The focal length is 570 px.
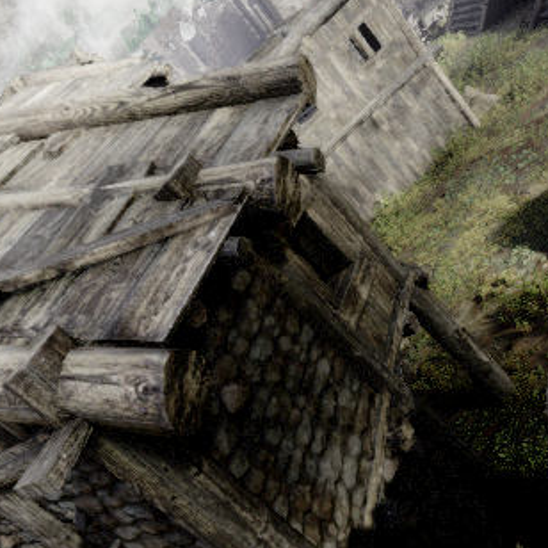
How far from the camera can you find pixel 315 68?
1796 centimetres

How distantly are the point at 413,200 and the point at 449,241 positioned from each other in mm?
3529

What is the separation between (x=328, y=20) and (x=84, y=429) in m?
16.3

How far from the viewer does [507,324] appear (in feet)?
35.9

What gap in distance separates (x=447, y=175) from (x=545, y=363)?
30.1 feet

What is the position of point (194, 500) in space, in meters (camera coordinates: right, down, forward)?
(-0.60, 1.73, 4.04)

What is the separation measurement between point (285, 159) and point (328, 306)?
165 cm

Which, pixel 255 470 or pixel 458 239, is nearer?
pixel 255 470

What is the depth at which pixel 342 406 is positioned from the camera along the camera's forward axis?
590 centimetres

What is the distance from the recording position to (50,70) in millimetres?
11032

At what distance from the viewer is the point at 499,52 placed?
21.5 meters

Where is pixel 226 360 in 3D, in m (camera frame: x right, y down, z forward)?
(-0.44, 0.82, 5.10)

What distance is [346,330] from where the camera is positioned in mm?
6322

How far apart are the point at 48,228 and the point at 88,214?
1.76 feet

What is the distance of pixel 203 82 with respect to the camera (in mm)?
7428

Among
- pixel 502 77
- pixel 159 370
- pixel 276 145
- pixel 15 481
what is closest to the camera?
pixel 159 370

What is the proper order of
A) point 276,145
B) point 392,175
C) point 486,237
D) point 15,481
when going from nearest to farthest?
point 15,481, point 276,145, point 486,237, point 392,175

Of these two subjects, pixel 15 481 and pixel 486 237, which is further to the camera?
pixel 486 237

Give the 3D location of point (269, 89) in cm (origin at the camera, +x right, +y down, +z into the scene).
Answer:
(-8, -204, 713)

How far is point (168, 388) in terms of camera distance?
11.3 feet

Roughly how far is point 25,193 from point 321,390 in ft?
13.2

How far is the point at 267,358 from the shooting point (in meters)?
5.48

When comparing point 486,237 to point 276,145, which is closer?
point 276,145
